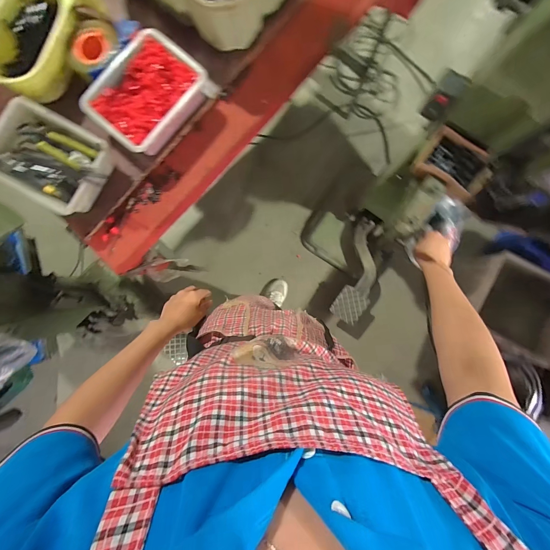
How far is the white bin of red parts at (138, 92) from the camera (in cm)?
61.9
